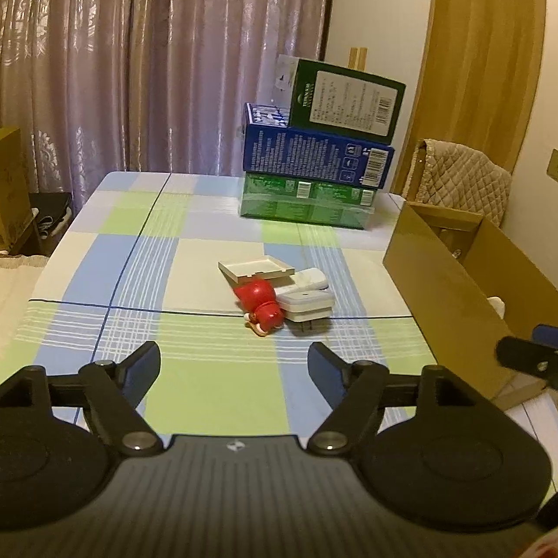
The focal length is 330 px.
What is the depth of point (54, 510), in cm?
3.7
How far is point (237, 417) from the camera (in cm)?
30.9
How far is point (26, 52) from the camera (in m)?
1.06
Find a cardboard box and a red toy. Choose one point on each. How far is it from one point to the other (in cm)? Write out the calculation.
Cardboard box: pixel (444, 291), depth ≈ 37.1 cm
Red toy: pixel (256, 295), depth ≈ 40.7 cm
Offset across the image ≈ 25.4 cm
Depth offset = 40.7 - 37.1 = 3.6 cm
Straight-line distance = √(offset across the image² + depth offset²) = √(25.4² + 3.6²) = 25.7 cm
